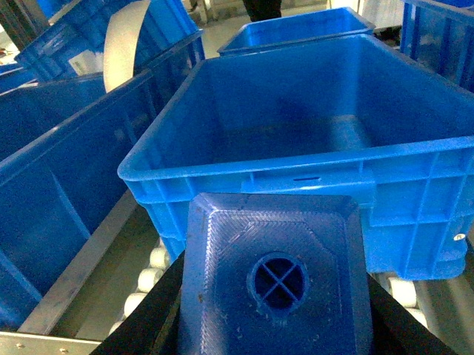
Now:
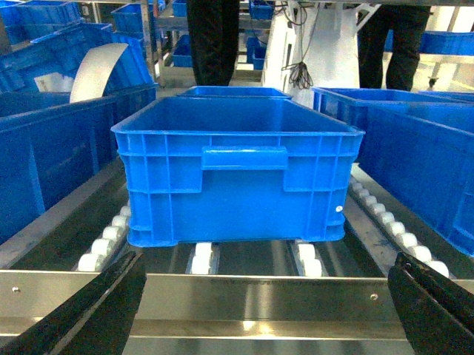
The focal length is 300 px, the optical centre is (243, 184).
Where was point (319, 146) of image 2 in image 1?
[432, 165]
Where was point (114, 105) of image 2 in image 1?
[151, 80]
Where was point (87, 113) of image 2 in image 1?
[117, 105]
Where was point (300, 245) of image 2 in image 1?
[392, 281]
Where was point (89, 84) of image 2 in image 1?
[118, 62]
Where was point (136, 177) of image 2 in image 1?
[164, 223]
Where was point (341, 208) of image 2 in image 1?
[462, 235]
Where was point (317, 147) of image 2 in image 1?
[428, 166]
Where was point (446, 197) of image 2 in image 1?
out of view
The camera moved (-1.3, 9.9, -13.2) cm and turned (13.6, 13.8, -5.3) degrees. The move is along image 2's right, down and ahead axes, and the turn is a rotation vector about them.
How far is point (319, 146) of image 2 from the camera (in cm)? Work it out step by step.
In image 1: (432, 165)
Lens distortion: small
Without the rotation = (432, 165) rotated by (-13.6, -13.8, 5.3) degrees = (343, 248)
Parallax in y = 248 - 146 = 102 px
Pixels from centre = 248 - 184 = 64 px
Depth = (focal length × move down - pixels from centre × move ahead) / parallax = (300 × 9.9 - 64 × (-13.2)) / 102 = (2970 - (-844.8)) / 102 = 3814.8 / 102 = 37.4 cm
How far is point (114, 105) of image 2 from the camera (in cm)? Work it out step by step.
In image 1: (151, 80)
Lens distortion: small
Without the rotation = (151, 80) rotated by (-13.6, -13.8, 5.3) degrees = (80, 137)
Parallax in x = 80 - 114 = -34 px
Pixels from centre = 80 - 243 = -163 px
Depth = (focal length × move right - pixels from centre × move ahead) / parallax = (300 × (-1.3) - (-163) × (-13.2)) / (-34) = (-390 - 2151.6) / (-34) = -2541.6 / (-34) = 74.8 cm
